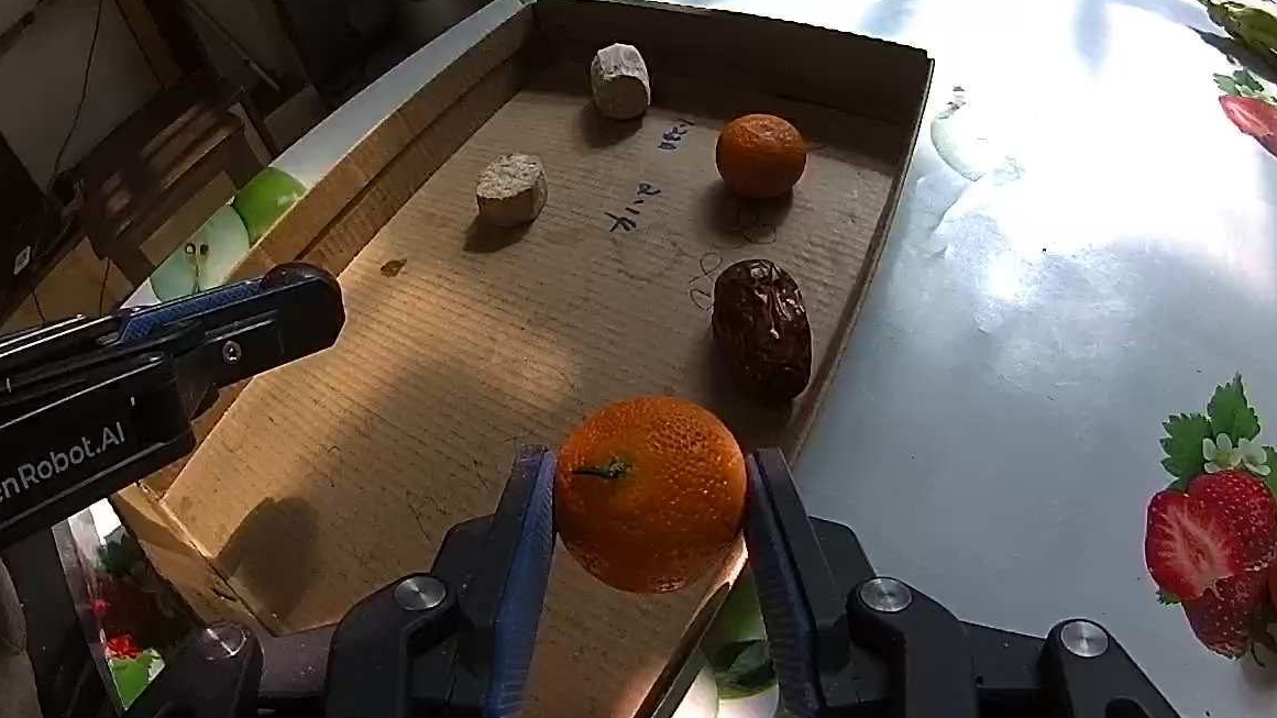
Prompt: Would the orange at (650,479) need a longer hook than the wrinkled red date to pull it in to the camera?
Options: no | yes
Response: no

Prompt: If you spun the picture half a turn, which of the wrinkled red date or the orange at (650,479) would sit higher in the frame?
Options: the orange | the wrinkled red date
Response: the orange

